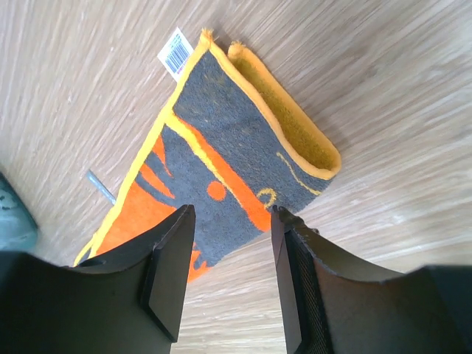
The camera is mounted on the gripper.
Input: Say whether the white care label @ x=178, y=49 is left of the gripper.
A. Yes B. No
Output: A.
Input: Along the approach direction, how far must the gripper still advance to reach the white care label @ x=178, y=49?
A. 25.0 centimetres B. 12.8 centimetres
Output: B.
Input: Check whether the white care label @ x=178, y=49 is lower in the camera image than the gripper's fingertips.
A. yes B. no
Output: B.
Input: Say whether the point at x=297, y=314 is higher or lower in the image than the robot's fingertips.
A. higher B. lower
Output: B.
